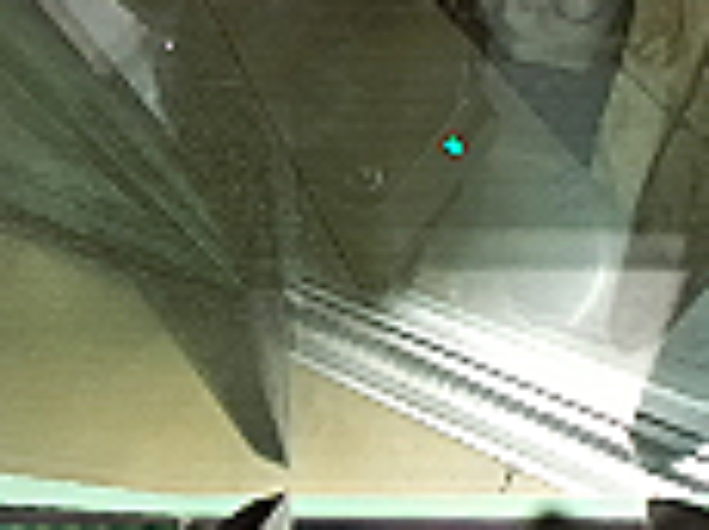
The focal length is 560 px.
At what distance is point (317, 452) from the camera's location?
1.306 m

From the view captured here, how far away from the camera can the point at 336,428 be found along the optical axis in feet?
4.299

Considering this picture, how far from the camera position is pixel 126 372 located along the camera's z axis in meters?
1.398

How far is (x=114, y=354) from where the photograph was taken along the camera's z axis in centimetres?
141.3
